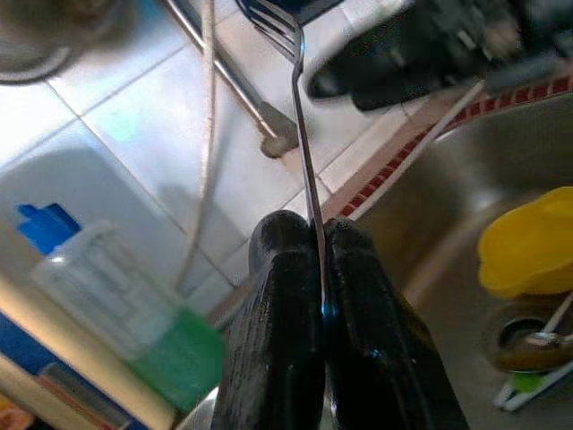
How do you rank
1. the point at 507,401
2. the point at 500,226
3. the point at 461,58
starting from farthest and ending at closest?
the point at 500,226 → the point at 507,401 → the point at 461,58

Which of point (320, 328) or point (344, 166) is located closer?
point (320, 328)

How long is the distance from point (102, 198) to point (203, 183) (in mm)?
118

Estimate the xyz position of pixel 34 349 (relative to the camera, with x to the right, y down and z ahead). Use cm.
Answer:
(-16.9, 8.8, 23.5)

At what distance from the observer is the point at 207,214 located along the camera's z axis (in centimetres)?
46.5

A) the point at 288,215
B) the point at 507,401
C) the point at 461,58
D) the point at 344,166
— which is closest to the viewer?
the point at 288,215

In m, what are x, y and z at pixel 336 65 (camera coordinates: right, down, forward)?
(0.023, -0.075, 0.181)

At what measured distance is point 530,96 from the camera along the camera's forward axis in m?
0.404

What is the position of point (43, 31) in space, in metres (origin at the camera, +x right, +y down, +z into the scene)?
(-0.224, -0.166, 0.323)

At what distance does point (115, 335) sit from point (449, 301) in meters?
0.367

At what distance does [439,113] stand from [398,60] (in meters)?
0.409

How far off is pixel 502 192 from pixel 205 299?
0.422m

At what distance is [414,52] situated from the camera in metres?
0.167

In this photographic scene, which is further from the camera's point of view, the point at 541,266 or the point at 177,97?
the point at 177,97

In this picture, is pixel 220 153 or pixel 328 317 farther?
pixel 220 153

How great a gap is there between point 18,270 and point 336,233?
10.12 inches

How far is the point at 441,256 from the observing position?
48.6 centimetres

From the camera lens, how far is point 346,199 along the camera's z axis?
1.635ft

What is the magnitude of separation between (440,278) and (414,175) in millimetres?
139

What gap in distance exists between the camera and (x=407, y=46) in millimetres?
166

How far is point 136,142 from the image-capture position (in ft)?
1.422

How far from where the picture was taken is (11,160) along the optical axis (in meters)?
0.385

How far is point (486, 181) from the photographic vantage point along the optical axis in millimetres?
490
